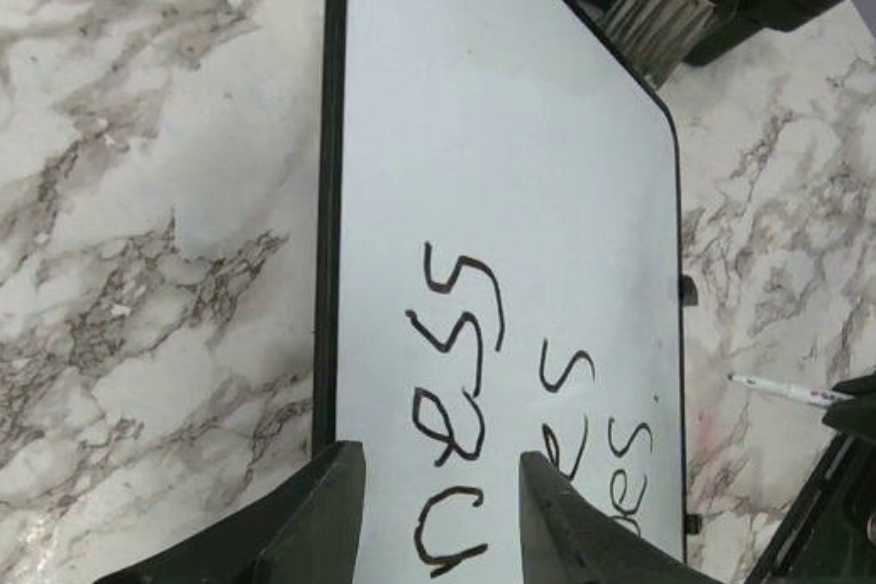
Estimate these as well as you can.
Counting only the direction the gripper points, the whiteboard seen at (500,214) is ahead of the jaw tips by 0.131 m.
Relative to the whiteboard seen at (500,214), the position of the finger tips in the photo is lower.
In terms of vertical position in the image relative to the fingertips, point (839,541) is further down.
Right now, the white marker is 0.266 m from the gripper tips.
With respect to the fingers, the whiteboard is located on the right.
